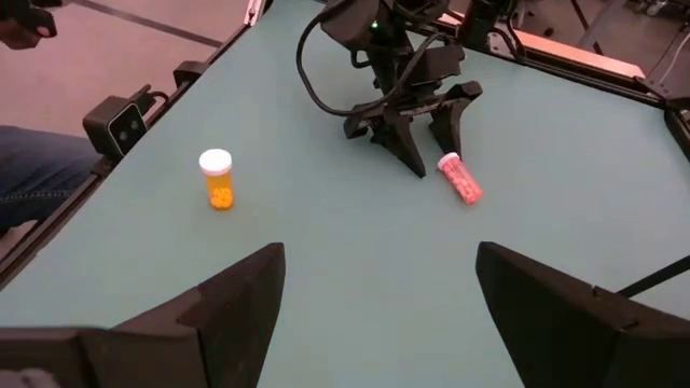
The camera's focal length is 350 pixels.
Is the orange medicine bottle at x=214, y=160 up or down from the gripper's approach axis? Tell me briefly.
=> Move the gripper down.
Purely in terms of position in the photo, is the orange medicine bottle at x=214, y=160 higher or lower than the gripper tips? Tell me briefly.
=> In the photo, the orange medicine bottle at x=214, y=160 appears higher than the gripper tips.
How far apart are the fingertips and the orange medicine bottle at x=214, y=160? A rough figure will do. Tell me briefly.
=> That's about 230 mm.
